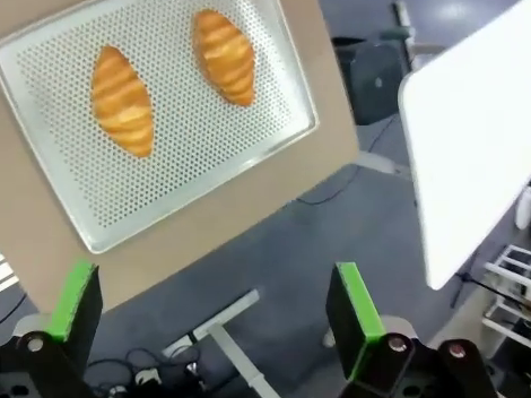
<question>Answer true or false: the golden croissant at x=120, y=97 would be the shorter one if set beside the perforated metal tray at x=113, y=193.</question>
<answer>true</answer>
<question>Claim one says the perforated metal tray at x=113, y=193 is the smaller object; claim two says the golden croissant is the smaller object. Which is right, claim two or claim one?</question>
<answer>claim two</answer>
